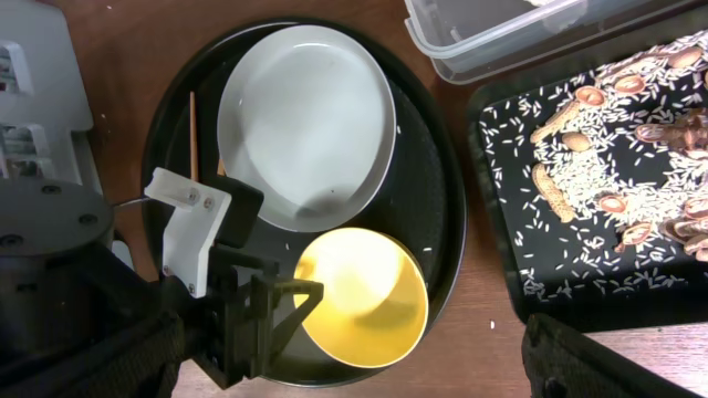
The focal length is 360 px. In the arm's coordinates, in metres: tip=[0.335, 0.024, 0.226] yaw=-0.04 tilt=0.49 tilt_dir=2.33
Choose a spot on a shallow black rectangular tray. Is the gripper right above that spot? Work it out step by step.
Shallow black rectangular tray: at (657, 307)
Going straight down, the gripper lands at: (448, 217)
Gap right in the image ~ 0.144 m
Gap up in the image ~ -0.053 m
Image right, in the arm's axes = (cos(yaw), sin(yaw)) = (cos(-0.04), sin(-0.04)) = (0.999, -0.040)
Image up, in the arm's axes = (-sin(yaw), cos(yaw)) = (0.040, 0.999)
Move = gap right * image right + gap up * image up = 0.144 * (0.999, -0.040) + (-0.053) * (0.040, 0.999) = (0.142, -0.059) m
Target = tip + move = (0.335, 0.024) + (0.142, -0.059) = (0.477, -0.035) m
Distance to move = sqrt(0.142**2 + (-0.059)**2) = 0.154 m
Lined up (within 0.02 m)? 0.154 >= 0.02, so no
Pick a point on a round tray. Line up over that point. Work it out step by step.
Round tray: at (416, 210)
Going straight down, the gripper lands at: (448, 217)
Gap right in the image ~ -0.028 m
Gap up in the image ~ 0.004 m
Image right, in the arm's axes = (cos(yaw), sin(yaw)) = (cos(-0.04), sin(-0.04)) = (0.999, -0.040)
Image up, in the arm's axes = (-sin(yaw), cos(yaw)) = (0.040, 0.999)
Move = gap right * image right + gap up * image up = -0.028 * (0.999, -0.040) + 0.004 * (0.040, 0.999) = (-0.028, 0.005) m
Target = tip + move = (0.335, 0.024) + (-0.028, 0.005) = (0.307, 0.029) m
Distance to move = sqrt((-0.028)**2 + 0.005**2) = 0.028 m
Lined up to begin with (within 0.02 m)? 0.028 >= 0.02, so no
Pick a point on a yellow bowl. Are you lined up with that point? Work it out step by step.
Yellow bowl: at (365, 325)
Going straight down, the gripper lands at: (448, 217)
Gap right in the image ~ -0.073 m
Gap up in the image ~ -0.108 m
Image right, in the arm's axes = (cos(yaw), sin(yaw)) = (cos(-0.04), sin(-0.04)) = (0.999, -0.040)
Image up, in the arm's axes = (-sin(yaw), cos(yaw)) = (0.040, 0.999)
Move = gap right * image right + gap up * image up = -0.073 * (0.999, -0.040) + (-0.108) * (0.040, 0.999) = (-0.077, -0.105) m
Target = tip + move = (0.335, 0.024) + (-0.077, -0.105) = (0.258, -0.081) m
Distance to move = sqrt((-0.077)**2 + (-0.105)**2) = 0.130 m
Lined up (within 0.02 m)? 0.130 >= 0.02, so no
